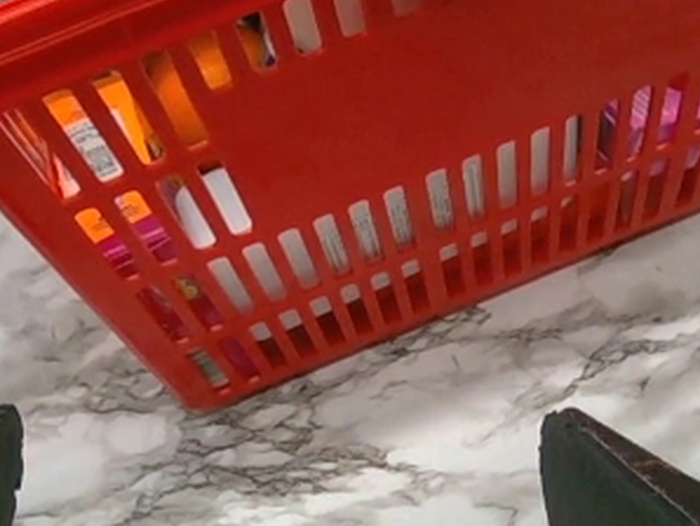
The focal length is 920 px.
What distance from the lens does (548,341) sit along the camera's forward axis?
43.4 centimetres

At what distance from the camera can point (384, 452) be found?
41.3 centimetres

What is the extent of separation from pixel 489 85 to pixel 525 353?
0.146 m

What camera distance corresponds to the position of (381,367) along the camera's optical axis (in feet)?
1.454

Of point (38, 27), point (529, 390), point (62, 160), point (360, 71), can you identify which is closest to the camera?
point (38, 27)

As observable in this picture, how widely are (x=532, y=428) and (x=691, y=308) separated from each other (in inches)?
3.81

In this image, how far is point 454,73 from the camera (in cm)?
32.7

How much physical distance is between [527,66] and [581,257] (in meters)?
0.147

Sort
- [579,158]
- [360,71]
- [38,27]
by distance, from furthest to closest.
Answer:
[579,158], [360,71], [38,27]

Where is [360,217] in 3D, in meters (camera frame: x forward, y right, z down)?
(0.372, 0.004, -0.018)

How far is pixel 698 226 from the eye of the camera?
0.462 metres

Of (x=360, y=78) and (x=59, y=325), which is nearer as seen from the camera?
(x=360, y=78)

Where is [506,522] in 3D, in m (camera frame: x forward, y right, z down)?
(0.380, 0.065, 0.108)

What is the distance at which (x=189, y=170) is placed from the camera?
315 mm

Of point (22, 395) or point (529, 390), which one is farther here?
point (22, 395)

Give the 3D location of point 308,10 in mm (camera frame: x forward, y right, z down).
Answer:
(291, -13, -79)

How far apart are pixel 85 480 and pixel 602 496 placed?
1.183 feet

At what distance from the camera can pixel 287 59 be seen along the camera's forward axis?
0.296m

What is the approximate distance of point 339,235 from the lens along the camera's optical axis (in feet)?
1.228

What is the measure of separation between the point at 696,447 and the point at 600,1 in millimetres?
188

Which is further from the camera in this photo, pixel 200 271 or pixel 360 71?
pixel 200 271

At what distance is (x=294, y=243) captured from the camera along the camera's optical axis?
369 millimetres

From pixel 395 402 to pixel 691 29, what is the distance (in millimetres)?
201
